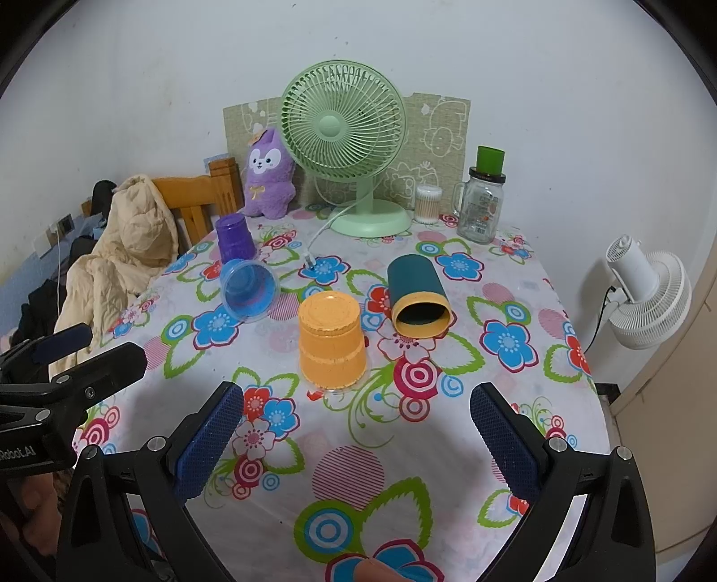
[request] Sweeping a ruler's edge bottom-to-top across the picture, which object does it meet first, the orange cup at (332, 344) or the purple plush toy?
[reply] The orange cup
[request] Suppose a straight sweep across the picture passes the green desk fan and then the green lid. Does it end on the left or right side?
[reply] Right
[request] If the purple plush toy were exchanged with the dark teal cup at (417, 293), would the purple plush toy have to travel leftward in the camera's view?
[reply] No
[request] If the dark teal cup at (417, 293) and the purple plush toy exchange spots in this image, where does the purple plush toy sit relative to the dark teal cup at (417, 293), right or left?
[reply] Right
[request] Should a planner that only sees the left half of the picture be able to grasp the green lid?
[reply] No
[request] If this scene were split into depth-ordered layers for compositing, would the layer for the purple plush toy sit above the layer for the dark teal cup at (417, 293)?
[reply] No
